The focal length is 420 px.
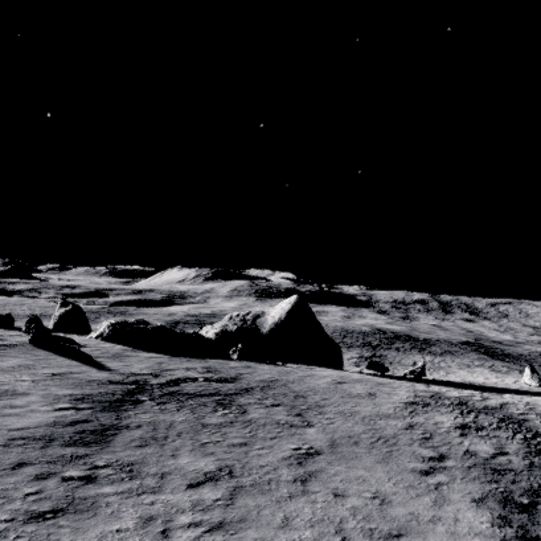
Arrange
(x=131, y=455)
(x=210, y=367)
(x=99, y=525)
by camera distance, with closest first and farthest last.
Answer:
(x=99, y=525)
(x=131, y=455)
(x=210, y=367)

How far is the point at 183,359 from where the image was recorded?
27284 mm

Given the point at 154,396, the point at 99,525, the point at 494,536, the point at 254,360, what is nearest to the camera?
the point at 99,525

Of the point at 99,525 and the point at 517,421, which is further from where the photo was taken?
the point at 517,421

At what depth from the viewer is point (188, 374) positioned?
75.8 ft

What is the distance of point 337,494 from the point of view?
11735 mm

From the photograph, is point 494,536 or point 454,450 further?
point 454,450

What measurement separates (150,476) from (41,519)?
324 centimetres

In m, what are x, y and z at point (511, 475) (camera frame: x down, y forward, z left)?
(7.09, 14.94, -8.01)

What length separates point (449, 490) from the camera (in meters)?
13.1

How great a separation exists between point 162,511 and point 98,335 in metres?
25.1

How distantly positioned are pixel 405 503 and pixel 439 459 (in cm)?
446

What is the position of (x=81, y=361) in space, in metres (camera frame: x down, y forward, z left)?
(5.33, 22.44, 10.84)

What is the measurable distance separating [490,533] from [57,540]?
10.3 m

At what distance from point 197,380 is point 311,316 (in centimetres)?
2011

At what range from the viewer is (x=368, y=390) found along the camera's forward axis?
25.0m

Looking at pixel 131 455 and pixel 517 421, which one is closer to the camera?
pixel 131 455

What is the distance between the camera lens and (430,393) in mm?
27230

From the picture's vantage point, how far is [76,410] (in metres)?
15.3

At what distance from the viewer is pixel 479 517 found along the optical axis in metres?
11.5

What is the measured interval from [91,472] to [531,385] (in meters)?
39.1

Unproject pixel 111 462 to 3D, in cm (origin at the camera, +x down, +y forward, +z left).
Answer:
(584, 1164, 479)

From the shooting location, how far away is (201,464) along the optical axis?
12351mm
